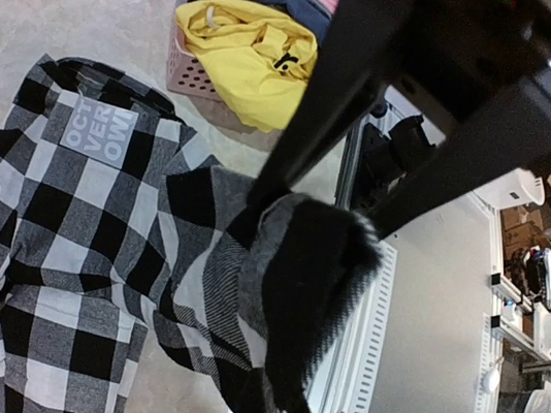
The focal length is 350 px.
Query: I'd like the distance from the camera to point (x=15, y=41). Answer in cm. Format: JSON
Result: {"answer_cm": 32.8}
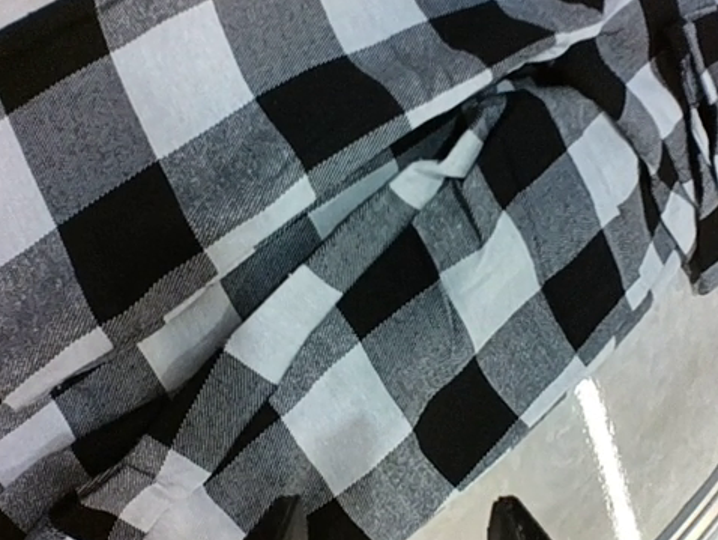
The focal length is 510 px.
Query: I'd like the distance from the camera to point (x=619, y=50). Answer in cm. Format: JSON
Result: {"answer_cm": 19.1}
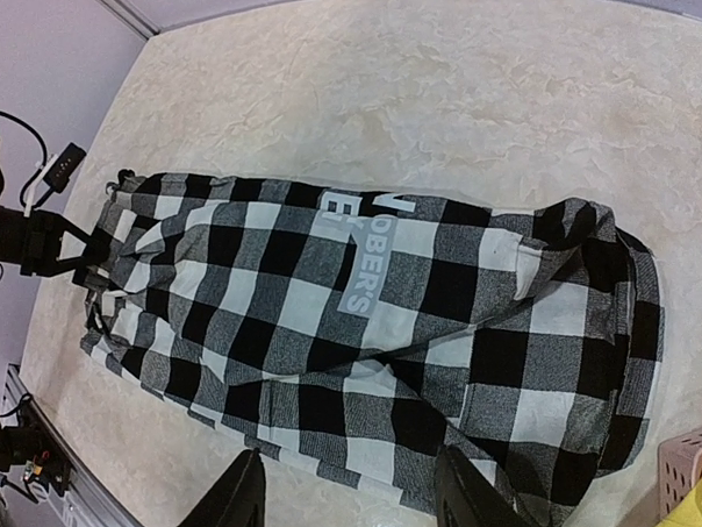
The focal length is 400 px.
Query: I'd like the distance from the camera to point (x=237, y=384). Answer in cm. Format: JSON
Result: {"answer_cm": 30.3}
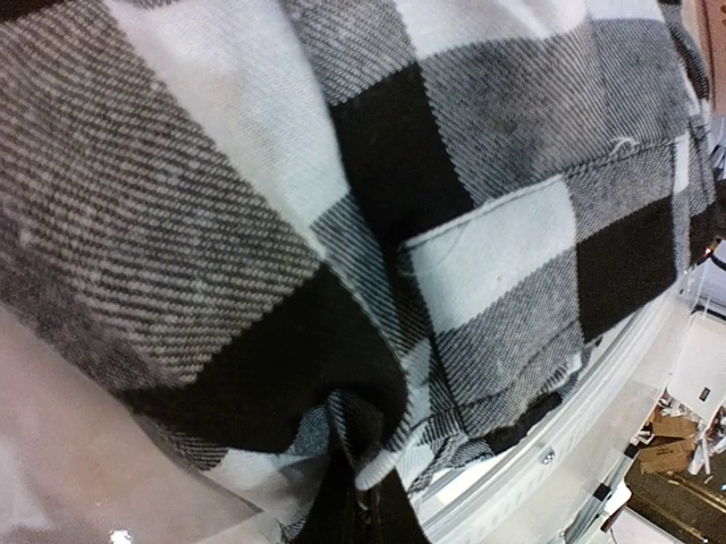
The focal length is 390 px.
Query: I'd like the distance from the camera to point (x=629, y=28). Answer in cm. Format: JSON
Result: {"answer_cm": 6.1}
